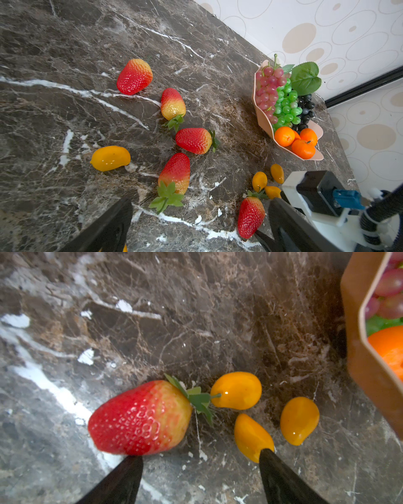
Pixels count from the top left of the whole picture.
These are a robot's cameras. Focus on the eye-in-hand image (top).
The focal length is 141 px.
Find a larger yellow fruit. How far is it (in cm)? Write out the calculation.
Location: (110, 158)
Opposite edges: (107, 146), (112, 169)
Apparent size = √((112 - 107)² + (169 - 146)²) = 24 px
Real size ≈ 2.6 cm
Depth = focal length · real size / apparent size = 141 · 2.6 / 24 = 15.3 cm
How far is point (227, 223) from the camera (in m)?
0.23
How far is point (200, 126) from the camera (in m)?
0.27
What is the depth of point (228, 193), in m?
0.25
